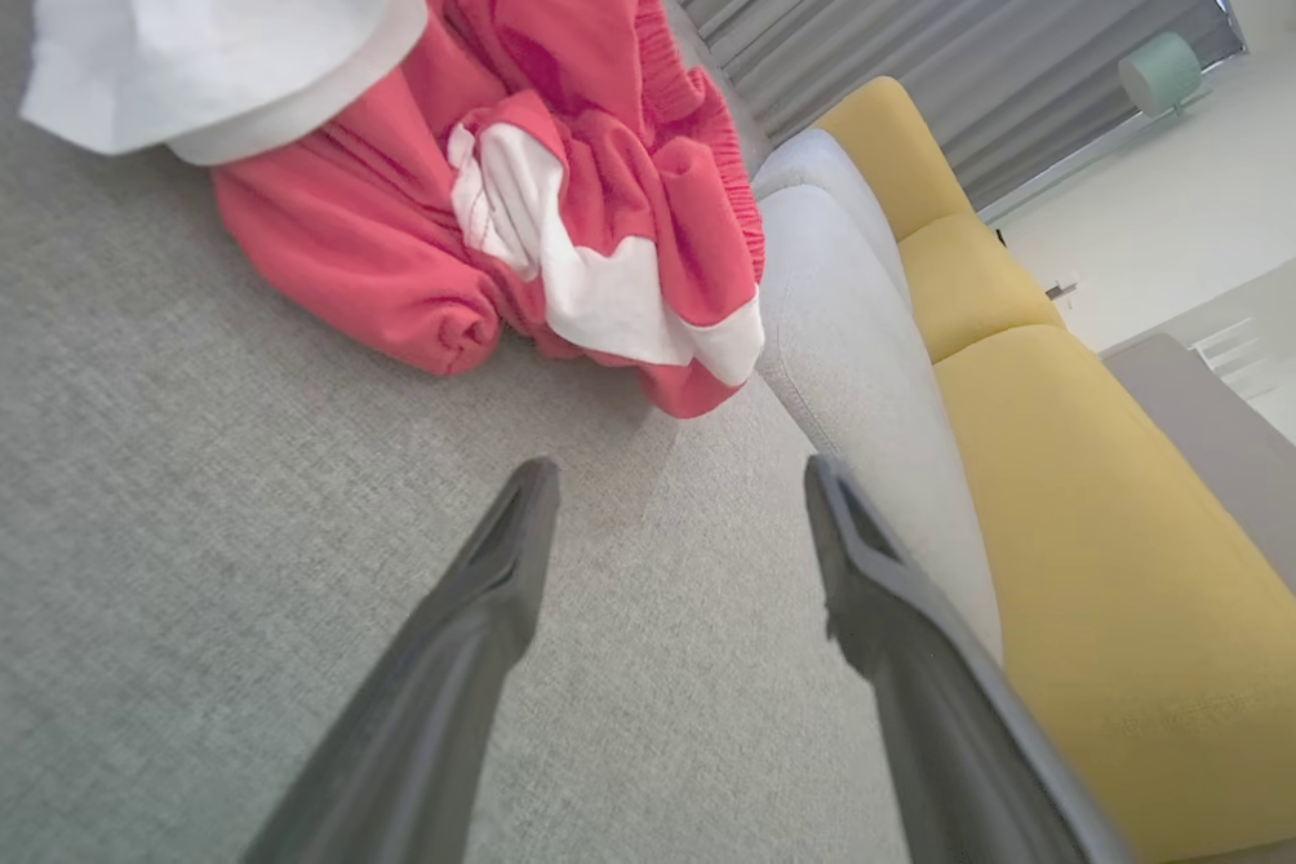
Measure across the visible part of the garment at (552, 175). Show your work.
Actual span ≈ 15.6 cm
Edge pixels: (213, 175), (745, 175)
Span in pixels = 745 - 213 = 532 px
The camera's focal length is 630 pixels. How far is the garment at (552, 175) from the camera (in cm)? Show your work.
Distance = focal length * actual span / span in pixels = 630 * 15.6 / 532 = 18.5 cm
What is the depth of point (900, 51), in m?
3.160
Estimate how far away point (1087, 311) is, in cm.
201.1
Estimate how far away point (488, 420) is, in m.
0.196
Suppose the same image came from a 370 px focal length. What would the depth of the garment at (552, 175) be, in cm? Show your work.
Distance = focal length * actual span / span in pixels = 370 * 15.6 / 532 = 10.8 cm
